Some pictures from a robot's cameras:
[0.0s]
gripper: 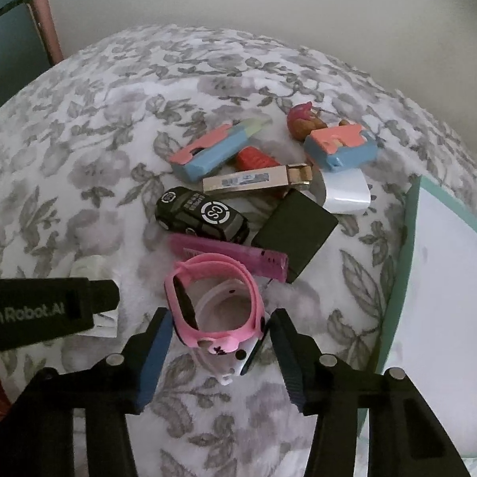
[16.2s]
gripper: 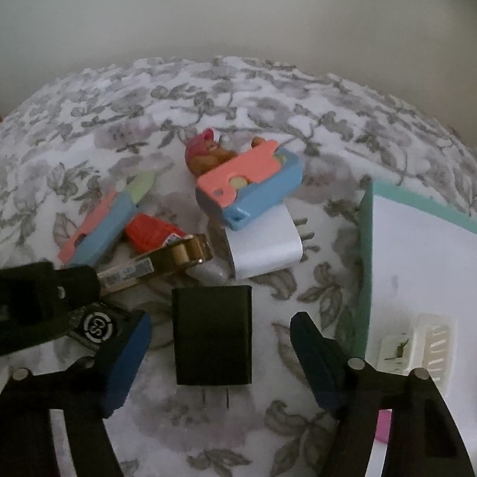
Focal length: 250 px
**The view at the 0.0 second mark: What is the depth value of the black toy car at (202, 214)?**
6.3 inches

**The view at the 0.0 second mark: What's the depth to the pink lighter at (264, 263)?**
5.5 inches

